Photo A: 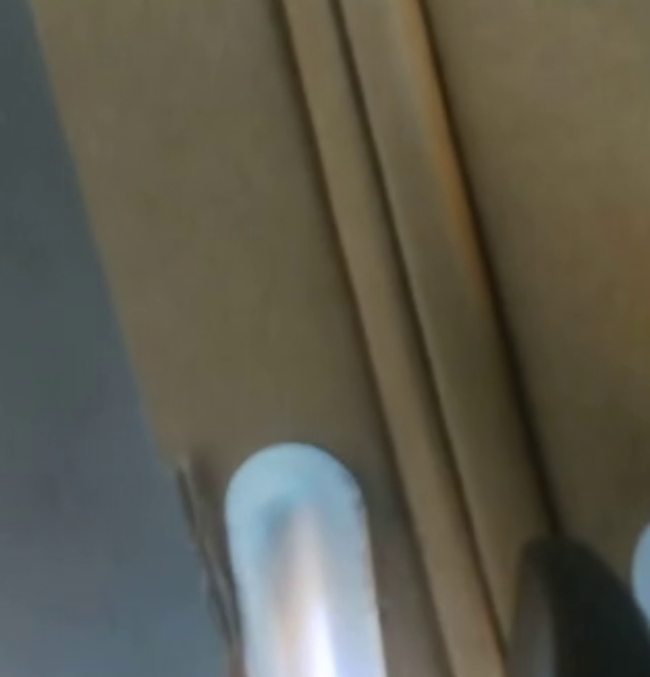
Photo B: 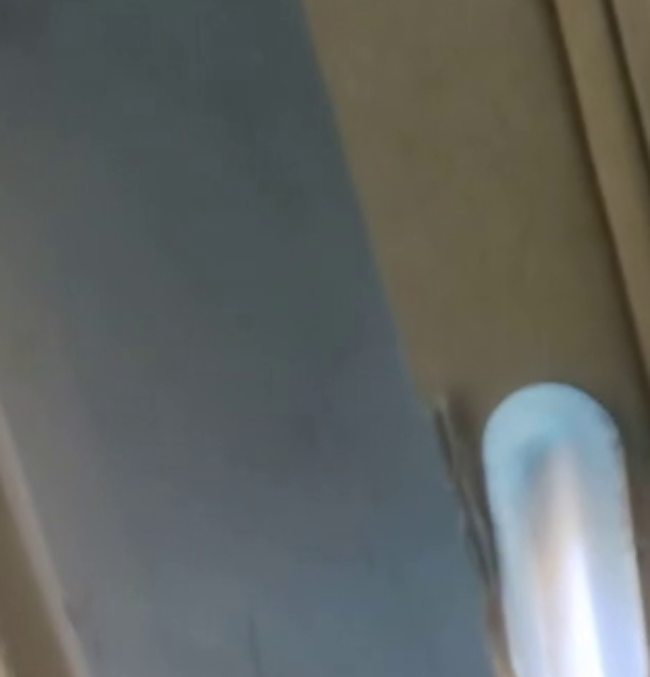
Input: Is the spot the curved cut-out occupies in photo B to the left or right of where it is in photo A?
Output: right
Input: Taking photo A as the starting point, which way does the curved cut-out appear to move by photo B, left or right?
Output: right
